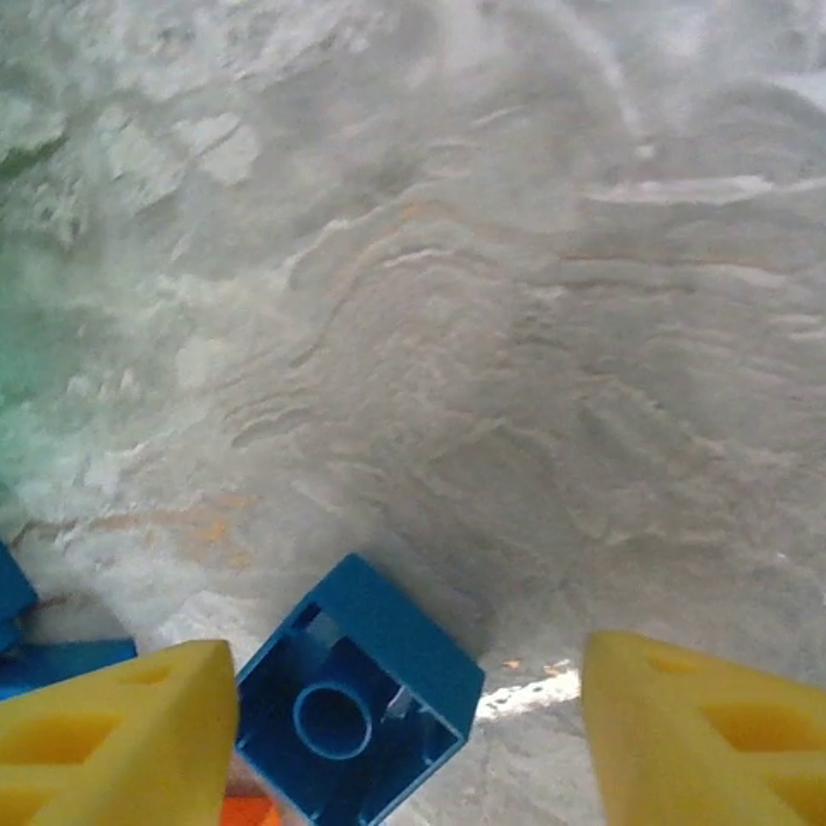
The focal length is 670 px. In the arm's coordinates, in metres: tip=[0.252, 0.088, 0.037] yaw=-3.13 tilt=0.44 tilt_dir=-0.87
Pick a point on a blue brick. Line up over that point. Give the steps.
Blue brick: pixel (358, 696)
Going straight down, the gripper lands at: (451, 598)
Error right in the image ≈ -0.010 m
Error up in the image ≈ -0.010 m
Image right, in the arm's axes = (cos(yaw), sin(yaw)) = (cos(-3.13), sin(-3.13)) = (-1.000, -0.012)
Image up, in the arm's axes = (-sin(yaw), cos(yaw)) = (0.012, -1.000)
Move = error right * image right + error up * image up = -0.010 * (-1.000, -0.012) + (-0.010) * (0.012, -1.000) = (0.010, 0.010) m
New position = tip + move = (0.252, 0.088) + (0.010, 0.010) = (0.262, 0.098) m
Distance to move = sqrt(0.010^2 + 0.010^2) = 0.014 m
Already lined up (within 0.02 m)? 0.014 < 0.02, so yes
